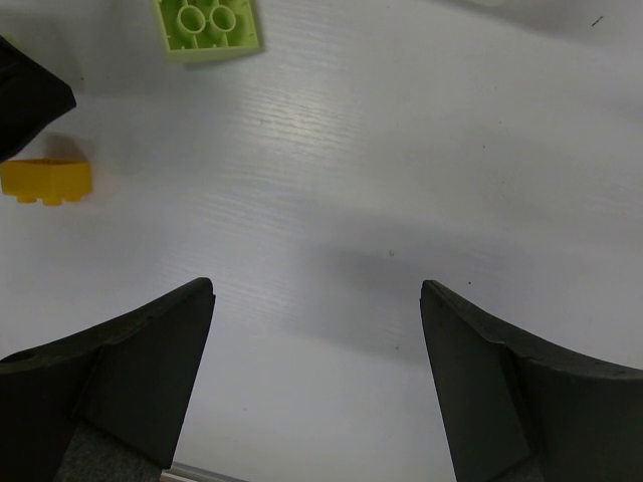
What's the sideways correction so the jaws line up with the orange-yellow lego at pixel <54, 181> (centimetres)? -> Left 14.8 centimeters
Quick check: fingertips to the orange-yellow lego at pixel <54, 181>, along the approach axis, how far (centimetres)? -> 8.2 centimeters
I need the distance between the fingertips and the light green lego at pixel <204, 30>. (Unit: centimetres) -> 14.8 centimeters
